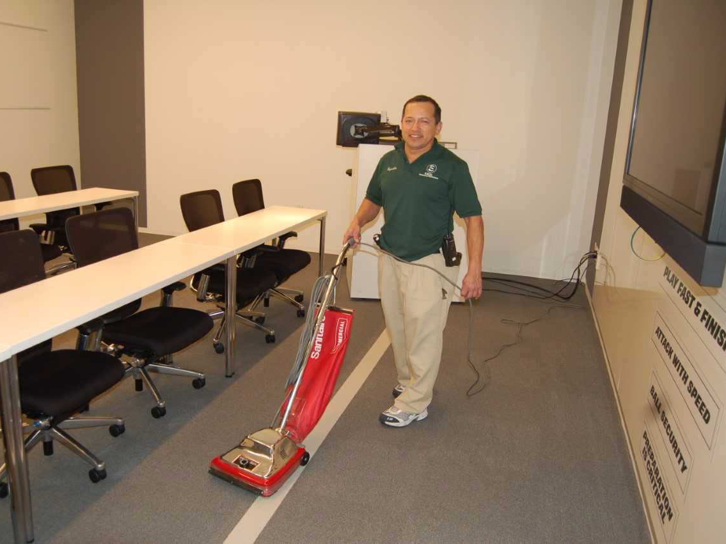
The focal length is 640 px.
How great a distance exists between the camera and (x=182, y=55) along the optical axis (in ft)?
22.6

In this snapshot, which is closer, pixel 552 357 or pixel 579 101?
pixel 552 357

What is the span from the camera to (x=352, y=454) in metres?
2.93

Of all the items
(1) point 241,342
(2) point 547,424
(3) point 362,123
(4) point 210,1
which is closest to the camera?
(2) point 547,424

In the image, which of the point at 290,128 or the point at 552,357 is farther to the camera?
the point at 290,128

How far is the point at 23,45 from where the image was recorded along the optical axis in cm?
670

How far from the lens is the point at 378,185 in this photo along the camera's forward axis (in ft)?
10.8

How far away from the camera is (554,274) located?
250 inches

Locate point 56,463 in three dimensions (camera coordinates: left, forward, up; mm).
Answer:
(1311, 2708, -818)

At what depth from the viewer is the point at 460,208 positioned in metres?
3.00

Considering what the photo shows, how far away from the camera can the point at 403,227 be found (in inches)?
120

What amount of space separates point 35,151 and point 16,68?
89cm

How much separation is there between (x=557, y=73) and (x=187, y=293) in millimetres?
3855

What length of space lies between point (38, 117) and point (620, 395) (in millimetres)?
6543

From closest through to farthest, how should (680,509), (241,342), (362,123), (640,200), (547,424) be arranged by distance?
1. (680,509)
2. (640,200)
3. (547,424)
4. (241,342)
5. (362,123)

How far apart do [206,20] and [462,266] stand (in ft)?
12.8

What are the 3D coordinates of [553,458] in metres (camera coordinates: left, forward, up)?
(-0.89, 3.01, -0.87)

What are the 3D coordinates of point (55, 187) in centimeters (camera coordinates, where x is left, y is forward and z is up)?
(264, 542, 72)

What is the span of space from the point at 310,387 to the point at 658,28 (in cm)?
220

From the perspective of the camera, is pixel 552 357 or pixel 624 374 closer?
pixel 624 374

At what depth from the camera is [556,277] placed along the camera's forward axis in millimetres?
6361

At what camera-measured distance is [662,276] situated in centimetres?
293

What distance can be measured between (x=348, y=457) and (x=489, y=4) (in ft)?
15.3
